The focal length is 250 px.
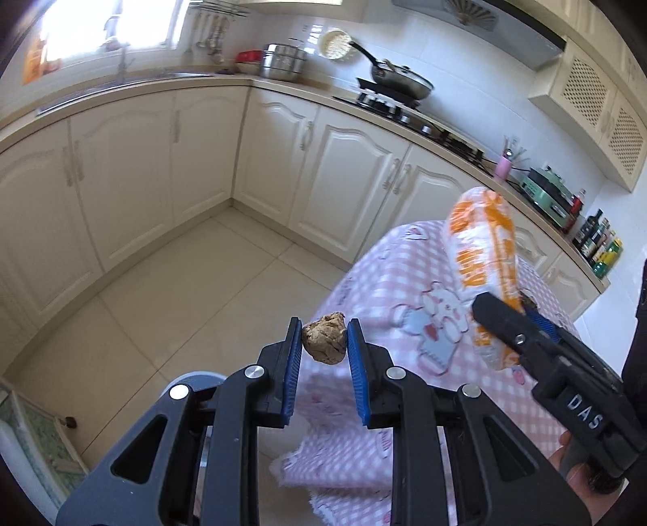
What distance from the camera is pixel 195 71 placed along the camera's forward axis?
101.7 cm

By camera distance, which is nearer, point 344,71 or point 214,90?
point 214,90

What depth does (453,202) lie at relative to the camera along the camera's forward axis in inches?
33.91

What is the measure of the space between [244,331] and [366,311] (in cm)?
76.5

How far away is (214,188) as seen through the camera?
3.930 ft

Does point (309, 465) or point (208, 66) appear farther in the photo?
point (208, 66)

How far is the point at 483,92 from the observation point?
916 mm

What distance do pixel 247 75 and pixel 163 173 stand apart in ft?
2.765

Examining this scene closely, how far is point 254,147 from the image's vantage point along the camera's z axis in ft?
3.724

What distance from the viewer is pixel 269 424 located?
6.6 centimetres

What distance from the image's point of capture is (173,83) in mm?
593

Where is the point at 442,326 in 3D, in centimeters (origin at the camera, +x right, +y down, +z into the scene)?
(12.7, 6.7, 23.9)

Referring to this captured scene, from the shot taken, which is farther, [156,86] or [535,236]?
[535,236]

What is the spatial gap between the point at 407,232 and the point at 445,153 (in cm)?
62.1

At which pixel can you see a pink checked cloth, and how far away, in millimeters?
[404, 291], 264 millimeters

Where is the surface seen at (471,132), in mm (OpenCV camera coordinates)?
(830, -730, 1079)

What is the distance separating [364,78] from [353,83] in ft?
0.268

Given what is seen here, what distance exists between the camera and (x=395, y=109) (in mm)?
1008
